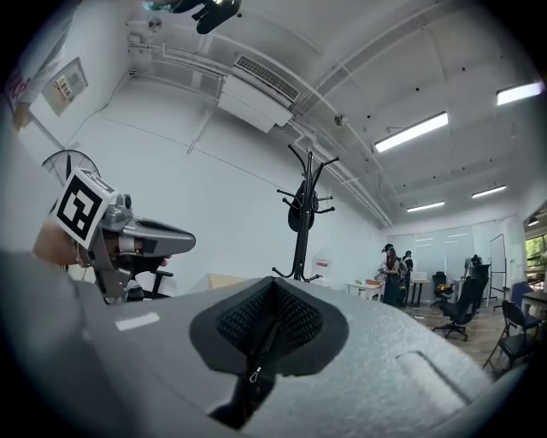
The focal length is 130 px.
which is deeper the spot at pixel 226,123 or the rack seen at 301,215 The spot at pixel 226,123
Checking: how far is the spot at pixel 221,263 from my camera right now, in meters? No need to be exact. 1.34 meters
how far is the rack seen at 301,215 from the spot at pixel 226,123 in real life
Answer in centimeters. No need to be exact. 186 centimeters
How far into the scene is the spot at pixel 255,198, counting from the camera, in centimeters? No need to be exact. 168 centimeters
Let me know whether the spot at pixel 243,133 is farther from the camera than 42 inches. Yes
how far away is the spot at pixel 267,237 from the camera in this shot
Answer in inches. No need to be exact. 67 inches
